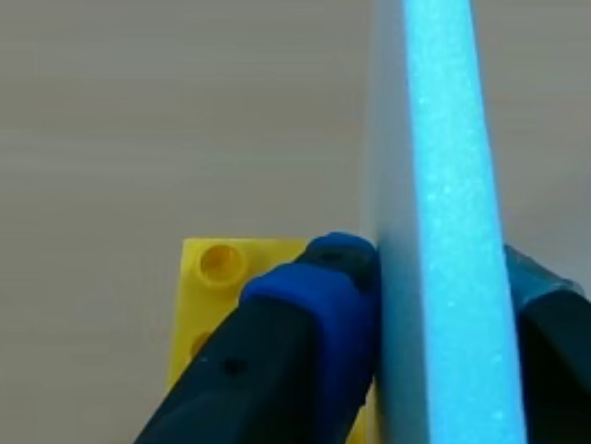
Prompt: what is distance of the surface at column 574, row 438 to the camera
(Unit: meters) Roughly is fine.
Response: 0.09 m

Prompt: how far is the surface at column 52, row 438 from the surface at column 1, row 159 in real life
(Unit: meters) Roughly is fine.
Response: 0.09 m

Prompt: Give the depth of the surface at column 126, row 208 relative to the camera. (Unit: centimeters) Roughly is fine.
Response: 24 cm

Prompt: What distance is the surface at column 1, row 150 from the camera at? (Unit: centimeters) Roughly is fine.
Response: 25 cm

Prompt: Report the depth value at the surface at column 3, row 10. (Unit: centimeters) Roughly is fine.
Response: 29 cm

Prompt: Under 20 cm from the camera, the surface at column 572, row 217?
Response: no

